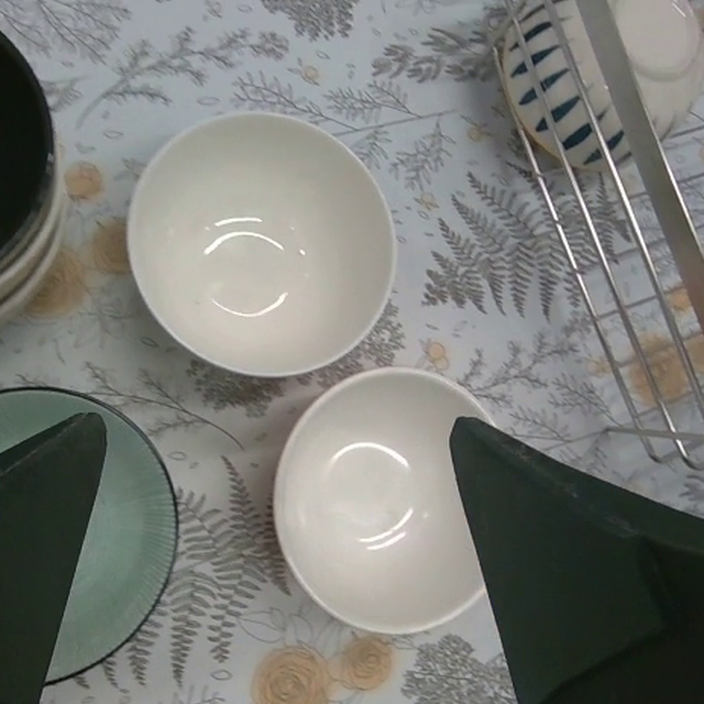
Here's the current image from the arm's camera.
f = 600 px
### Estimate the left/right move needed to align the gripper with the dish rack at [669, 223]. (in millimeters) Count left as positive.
-168

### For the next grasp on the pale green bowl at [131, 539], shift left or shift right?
left

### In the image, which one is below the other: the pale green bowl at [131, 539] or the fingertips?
the pale green bowl at [131, 539]

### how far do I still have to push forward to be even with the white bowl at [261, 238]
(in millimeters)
158

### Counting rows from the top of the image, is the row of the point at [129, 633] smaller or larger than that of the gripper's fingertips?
larger

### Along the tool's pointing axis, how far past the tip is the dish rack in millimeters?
126

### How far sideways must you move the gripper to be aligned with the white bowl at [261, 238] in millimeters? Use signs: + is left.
10

